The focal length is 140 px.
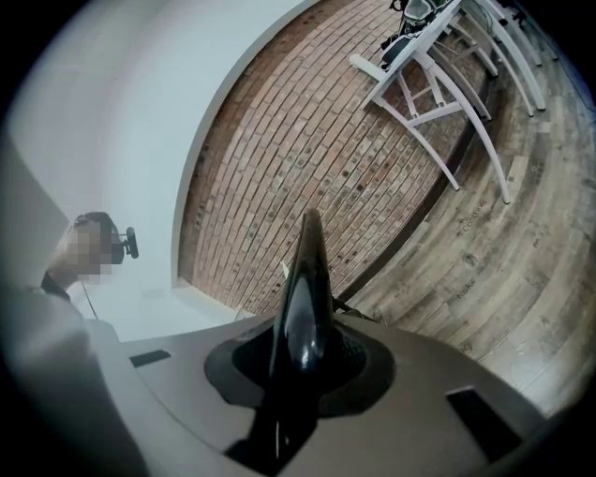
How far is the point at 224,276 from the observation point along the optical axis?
1.05 meters

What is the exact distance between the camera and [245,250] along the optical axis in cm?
93.0

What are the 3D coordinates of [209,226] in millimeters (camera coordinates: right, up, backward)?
(-609, 85, -886)

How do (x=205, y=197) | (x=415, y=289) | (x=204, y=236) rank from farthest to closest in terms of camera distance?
(x=204, y=236)
(x=205, y=197)
(x=415, y=289)

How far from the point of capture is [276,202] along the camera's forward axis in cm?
78.4

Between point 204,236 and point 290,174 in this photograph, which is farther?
point 204,236

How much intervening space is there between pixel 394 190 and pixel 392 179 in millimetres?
65

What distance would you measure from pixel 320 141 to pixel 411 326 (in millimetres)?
1007

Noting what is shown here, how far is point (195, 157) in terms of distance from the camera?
25.48 inches

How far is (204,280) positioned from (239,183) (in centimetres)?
91.3

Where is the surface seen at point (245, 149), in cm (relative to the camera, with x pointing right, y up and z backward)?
(-28.7, 48.7, -68.0)

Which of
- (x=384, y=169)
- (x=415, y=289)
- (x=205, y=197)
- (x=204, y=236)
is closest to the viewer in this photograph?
(x=415, y=289)

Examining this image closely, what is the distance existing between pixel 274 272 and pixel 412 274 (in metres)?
0.87

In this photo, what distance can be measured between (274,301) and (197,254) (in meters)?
0.73

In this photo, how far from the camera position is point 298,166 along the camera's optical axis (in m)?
0.70

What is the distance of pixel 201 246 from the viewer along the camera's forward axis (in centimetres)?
96.0

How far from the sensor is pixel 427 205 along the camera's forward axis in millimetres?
676

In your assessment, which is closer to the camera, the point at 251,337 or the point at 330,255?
the point at 251,337

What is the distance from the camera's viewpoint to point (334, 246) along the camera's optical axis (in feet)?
2.81

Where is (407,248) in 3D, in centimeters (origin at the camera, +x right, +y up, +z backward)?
(68.0, -6.3, -74.6)

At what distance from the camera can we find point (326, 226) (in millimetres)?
810

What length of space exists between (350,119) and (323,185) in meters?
0.38

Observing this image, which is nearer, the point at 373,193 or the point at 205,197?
the point at 373,193
